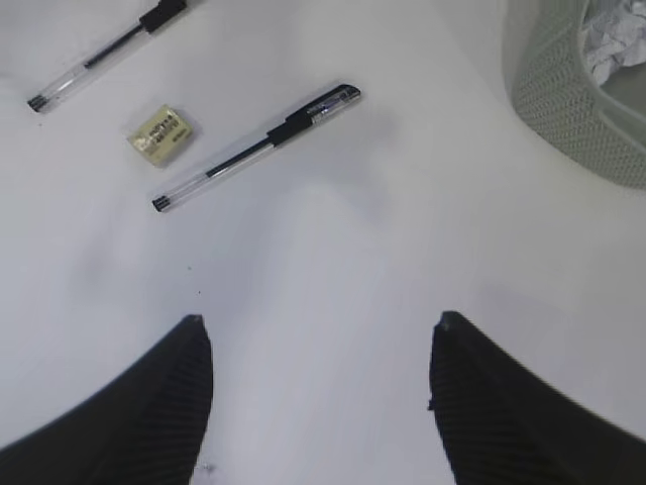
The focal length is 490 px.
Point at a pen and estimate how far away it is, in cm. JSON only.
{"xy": [346, 95], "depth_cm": 32.6}
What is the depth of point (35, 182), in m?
0.30
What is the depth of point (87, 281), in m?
0.30
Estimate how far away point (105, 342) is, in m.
0.30
